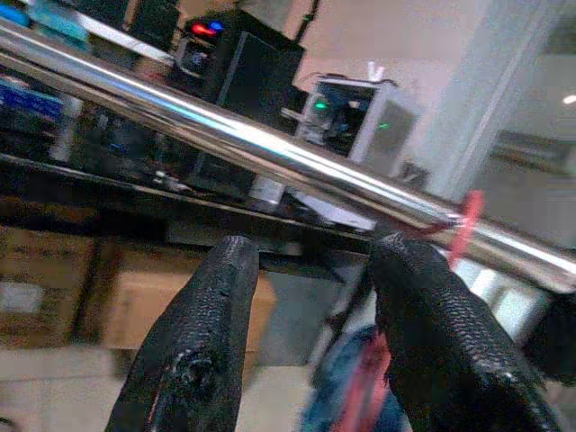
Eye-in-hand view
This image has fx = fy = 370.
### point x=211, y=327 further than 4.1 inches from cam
no

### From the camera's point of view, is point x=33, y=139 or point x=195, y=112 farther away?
point x=33, y=139

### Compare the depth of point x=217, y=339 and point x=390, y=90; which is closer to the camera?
point x=217, y=339

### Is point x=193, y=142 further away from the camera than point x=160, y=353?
yes

